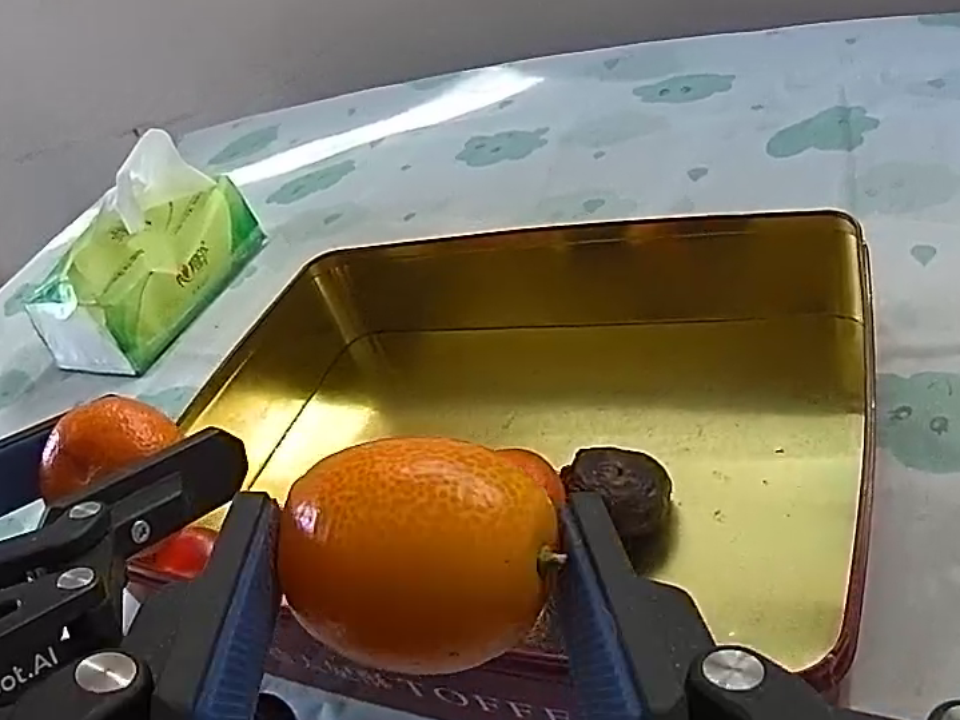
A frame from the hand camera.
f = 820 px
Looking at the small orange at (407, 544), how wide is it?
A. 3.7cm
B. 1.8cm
A
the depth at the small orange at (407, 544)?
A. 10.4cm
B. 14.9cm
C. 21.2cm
A
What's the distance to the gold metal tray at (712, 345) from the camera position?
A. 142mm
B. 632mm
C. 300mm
C
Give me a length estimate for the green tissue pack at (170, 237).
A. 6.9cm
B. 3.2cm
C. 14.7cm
C
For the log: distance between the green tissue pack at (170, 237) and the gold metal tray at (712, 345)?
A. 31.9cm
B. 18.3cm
A
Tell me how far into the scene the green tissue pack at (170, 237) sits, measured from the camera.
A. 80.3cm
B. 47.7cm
B
